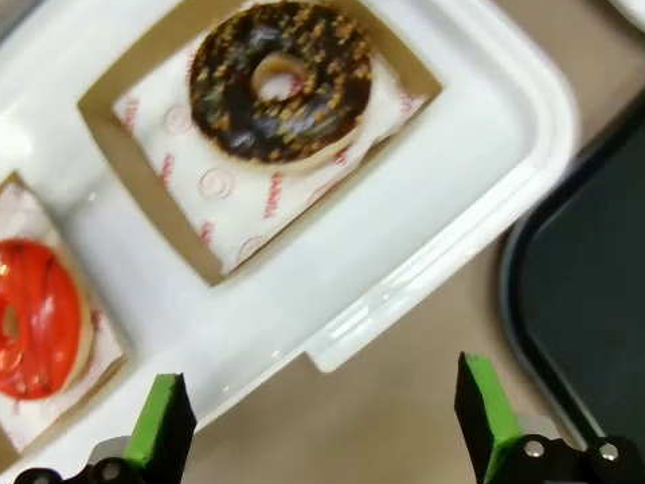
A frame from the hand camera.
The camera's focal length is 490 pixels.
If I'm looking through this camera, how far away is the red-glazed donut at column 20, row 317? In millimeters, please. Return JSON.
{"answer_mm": 219}
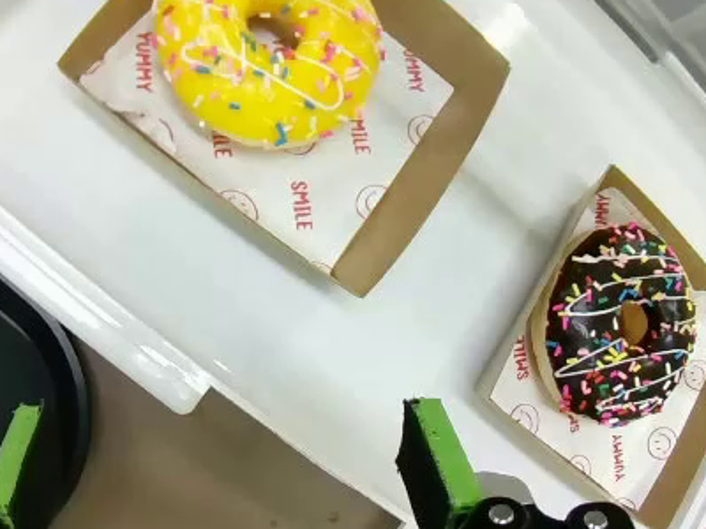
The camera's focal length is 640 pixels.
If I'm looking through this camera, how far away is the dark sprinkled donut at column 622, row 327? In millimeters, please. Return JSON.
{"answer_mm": 272}
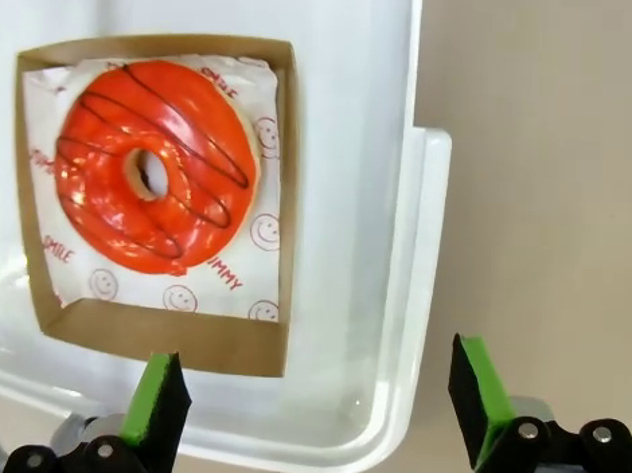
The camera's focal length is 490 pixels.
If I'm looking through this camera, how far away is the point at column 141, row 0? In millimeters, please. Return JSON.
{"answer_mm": 199}
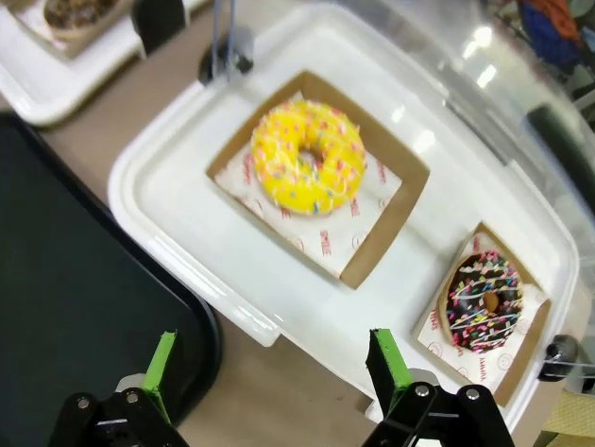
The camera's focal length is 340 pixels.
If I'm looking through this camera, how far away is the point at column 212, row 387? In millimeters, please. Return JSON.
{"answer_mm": 244}
